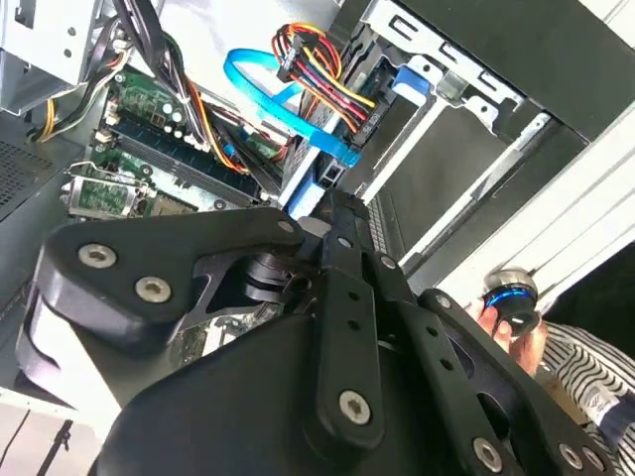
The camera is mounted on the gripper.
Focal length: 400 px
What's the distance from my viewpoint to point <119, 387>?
~2.5 inches.
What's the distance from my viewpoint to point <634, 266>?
~26.1 inches.
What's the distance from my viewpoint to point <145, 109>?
~13.1 inches.
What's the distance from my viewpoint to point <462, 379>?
~3.2 inches.
